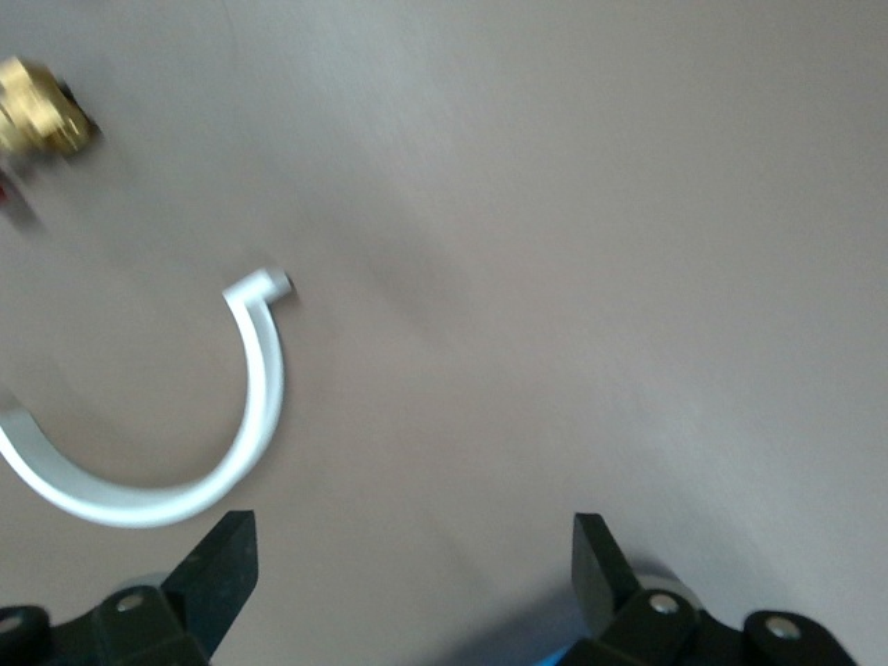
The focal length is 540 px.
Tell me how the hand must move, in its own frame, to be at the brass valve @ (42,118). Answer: Estimate: 190 mm to the left, 161 mm up and 113 mm forward.
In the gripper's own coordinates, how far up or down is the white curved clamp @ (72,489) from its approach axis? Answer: In the gripper frame, the vertical correction needed to align with the white curved clamp @ (72,489) is 31 mm down.
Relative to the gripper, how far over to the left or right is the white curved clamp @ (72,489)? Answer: Roughly 196 mm to the left for the white curved clamp @ (72,489).
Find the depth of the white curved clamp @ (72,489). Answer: It's roughly 292 mm from the lens.
